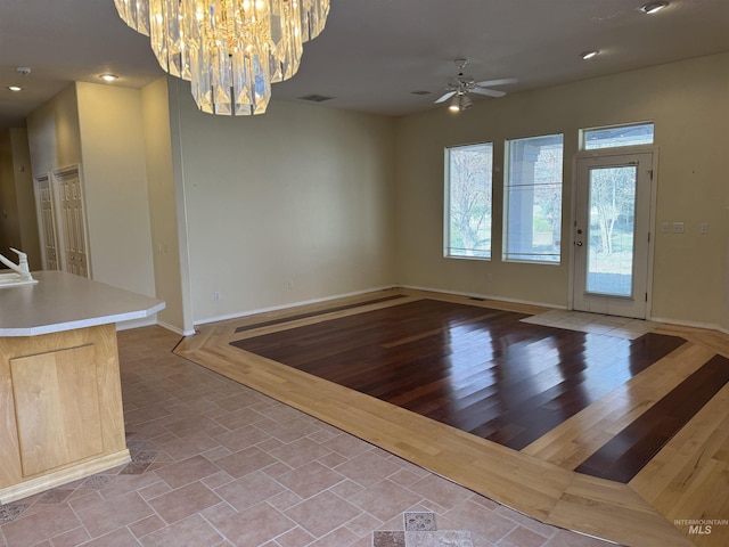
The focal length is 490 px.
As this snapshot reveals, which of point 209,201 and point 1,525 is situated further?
point 209,201

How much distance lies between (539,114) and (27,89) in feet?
20.6

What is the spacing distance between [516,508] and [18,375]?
2518 millimetres

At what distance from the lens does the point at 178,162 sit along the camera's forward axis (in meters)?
5.41

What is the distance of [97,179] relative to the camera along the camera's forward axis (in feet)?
18.4

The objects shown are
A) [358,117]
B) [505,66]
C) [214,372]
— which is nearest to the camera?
[214,372]

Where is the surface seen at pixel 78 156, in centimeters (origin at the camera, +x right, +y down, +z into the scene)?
(-327, -133, 562)

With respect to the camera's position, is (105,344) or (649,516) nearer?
(649,516)

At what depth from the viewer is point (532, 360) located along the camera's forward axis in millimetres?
4461

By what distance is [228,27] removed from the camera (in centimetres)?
271

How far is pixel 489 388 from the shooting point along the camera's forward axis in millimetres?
3818

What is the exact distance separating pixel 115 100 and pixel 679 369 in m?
6.38

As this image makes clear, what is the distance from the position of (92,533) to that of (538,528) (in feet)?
6.50

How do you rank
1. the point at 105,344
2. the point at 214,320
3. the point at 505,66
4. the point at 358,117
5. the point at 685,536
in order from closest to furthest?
the point at 685,536, the point at 105,344, the point at 505,66, the point at 214,320, the point at 358,117

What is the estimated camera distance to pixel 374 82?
5.88 m

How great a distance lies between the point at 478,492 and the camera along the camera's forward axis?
8.01ft

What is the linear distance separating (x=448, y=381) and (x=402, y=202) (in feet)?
16.1

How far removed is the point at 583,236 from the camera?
6.25 metres

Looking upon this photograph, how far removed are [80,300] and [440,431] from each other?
90.2 inches

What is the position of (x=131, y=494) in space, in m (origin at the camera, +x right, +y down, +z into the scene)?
(-1.18, 1.12, 2.50)

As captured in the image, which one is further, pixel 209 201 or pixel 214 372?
pixel 209 201

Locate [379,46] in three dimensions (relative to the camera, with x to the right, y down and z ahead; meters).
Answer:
(0.14, -2.08, 4.50)

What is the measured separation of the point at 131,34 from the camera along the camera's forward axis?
4.02 meters
